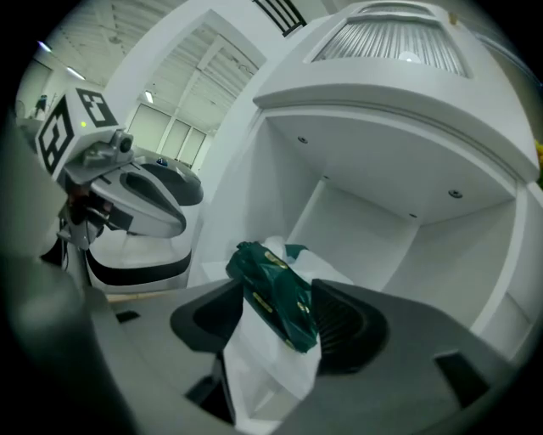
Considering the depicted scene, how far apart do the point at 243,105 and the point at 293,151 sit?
0.925m

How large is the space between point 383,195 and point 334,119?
0.161 metres

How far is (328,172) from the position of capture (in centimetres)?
23.2

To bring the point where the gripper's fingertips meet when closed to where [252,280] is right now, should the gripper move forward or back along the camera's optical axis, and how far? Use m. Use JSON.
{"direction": "forward", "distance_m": 0.041}

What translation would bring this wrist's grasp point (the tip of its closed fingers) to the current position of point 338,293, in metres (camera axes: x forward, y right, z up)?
(-0.045, 0.044, 0.010)

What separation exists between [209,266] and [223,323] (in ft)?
0.450

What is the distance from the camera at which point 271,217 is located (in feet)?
0.815

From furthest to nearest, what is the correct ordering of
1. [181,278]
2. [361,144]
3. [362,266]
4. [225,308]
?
1. [181,278]
2. [362,266]
3. [361,144]
4. [225,308]

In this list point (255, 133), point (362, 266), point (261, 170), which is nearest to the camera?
point (255, 133)

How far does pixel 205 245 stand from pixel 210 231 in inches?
1.00

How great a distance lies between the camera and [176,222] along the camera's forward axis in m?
0.117

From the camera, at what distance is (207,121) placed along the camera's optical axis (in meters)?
3.608

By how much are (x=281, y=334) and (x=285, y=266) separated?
0.272 feet

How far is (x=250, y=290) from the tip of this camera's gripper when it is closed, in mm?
63

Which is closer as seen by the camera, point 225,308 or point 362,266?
point 225,308

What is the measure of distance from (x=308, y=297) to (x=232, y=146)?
31.70 inches

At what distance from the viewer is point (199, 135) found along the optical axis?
447.9 cm

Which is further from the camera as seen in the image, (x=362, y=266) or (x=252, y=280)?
(x=362, y=266)

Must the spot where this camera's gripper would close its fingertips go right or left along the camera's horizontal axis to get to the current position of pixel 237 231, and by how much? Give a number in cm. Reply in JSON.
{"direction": "left", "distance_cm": 5.2}

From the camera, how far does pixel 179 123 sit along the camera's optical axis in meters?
3.737

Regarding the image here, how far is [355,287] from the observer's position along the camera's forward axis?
0.206 feet

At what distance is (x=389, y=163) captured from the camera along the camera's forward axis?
9.9 cm

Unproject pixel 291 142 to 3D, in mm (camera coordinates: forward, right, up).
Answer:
(178, 27, 112)

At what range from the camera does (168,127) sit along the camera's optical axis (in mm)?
3535

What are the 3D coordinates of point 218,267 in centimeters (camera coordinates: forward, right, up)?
(19.1, -9.0, -8.3)

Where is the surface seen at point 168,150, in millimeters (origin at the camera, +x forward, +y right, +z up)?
(3958, -4228, 2632)
